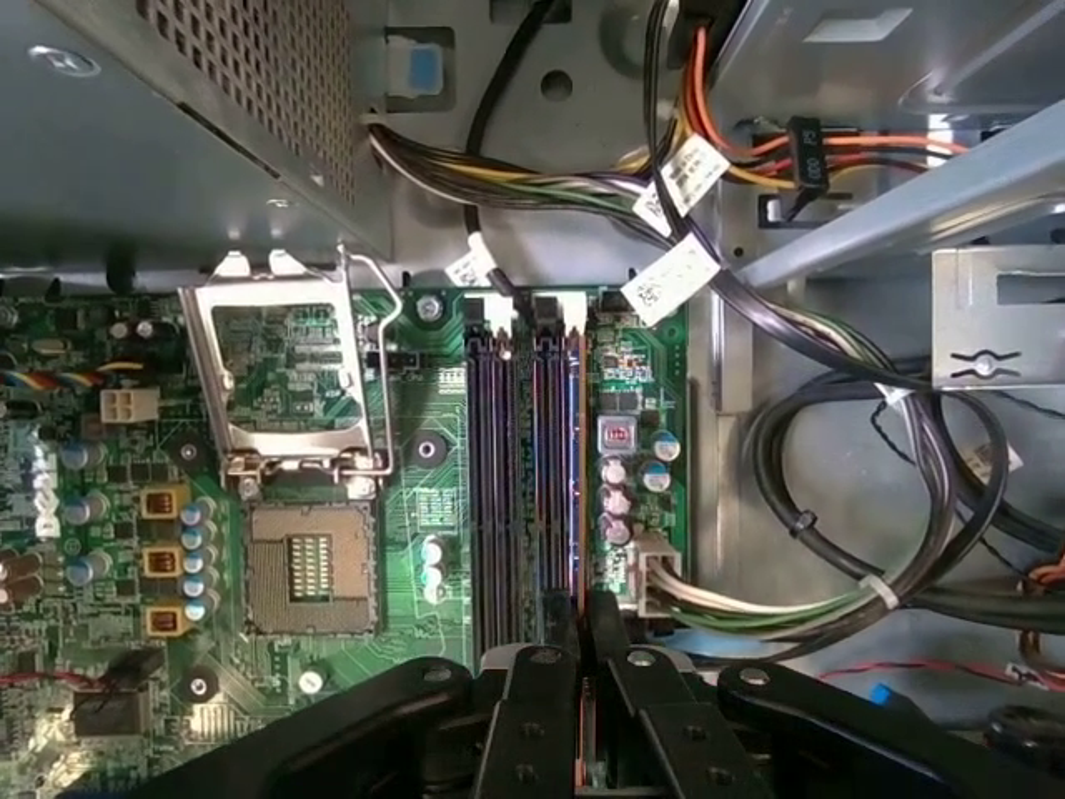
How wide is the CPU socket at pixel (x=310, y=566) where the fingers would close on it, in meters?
Around 0.039 m across.
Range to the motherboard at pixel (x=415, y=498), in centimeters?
It's 20.4 cm away.
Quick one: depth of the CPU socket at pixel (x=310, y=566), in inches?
Estimated at 8.1 in.
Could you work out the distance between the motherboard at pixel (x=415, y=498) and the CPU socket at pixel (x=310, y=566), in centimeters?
Just about 3.9 cm.
